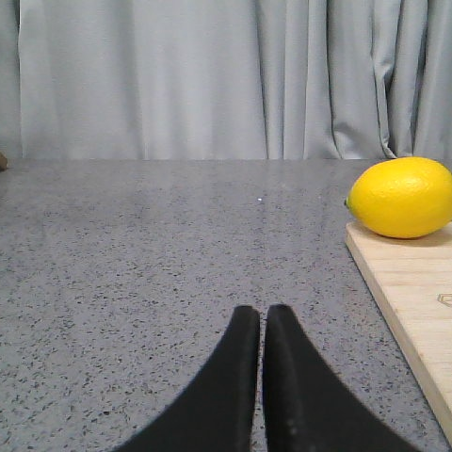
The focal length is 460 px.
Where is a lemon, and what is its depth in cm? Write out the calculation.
Location: (406, 197)
Endpoints: (373, 230), (440, 163)
Span in pixels = sqrt((440 - 373)^2 + (230 - 163)^2) = 95 px
Actual span: about 7.5 cm
Depth = focal length * actual span / span in pixels = 460 * 7.5 / 95 = 36.3 cm
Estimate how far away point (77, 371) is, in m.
0.261
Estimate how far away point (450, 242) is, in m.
0.386
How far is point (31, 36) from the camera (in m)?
0.659
